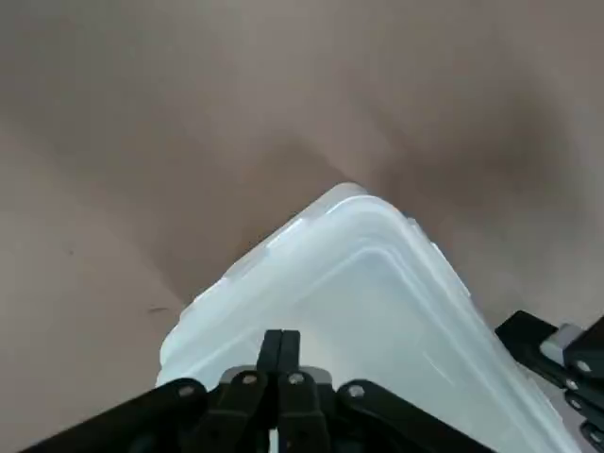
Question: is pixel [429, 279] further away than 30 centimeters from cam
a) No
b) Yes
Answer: a)

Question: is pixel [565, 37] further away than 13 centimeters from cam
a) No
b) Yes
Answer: b)

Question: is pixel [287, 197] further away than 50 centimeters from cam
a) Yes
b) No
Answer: b)

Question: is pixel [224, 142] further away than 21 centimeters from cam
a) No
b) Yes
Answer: b)

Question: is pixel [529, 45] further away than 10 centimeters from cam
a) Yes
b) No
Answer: a)

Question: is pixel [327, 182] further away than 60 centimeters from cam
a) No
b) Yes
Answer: a)

